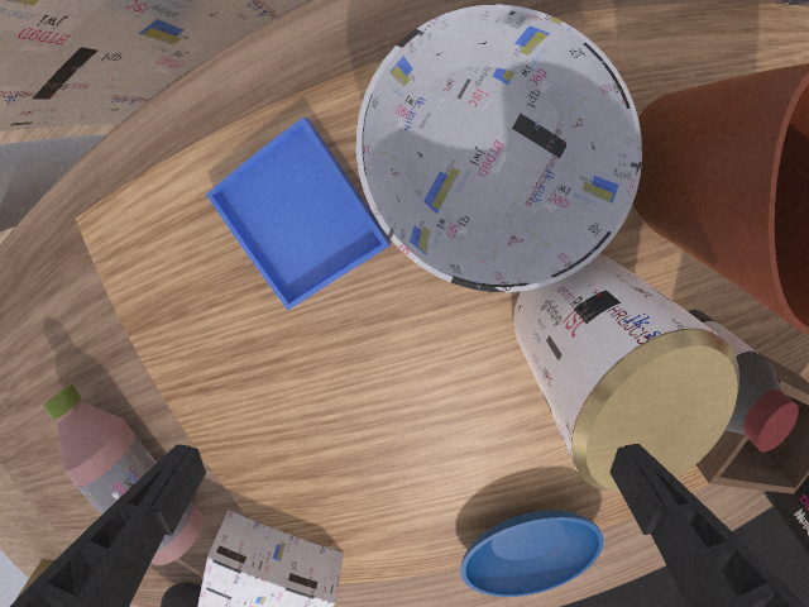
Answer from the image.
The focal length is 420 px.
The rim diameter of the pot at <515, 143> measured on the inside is 11.1 centimeters.
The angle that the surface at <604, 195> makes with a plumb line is 10 degrees.
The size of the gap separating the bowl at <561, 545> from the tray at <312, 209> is 20.4 centimeters.
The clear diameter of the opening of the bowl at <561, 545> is 10.9 centimeters.
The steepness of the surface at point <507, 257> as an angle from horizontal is 73 degrees.
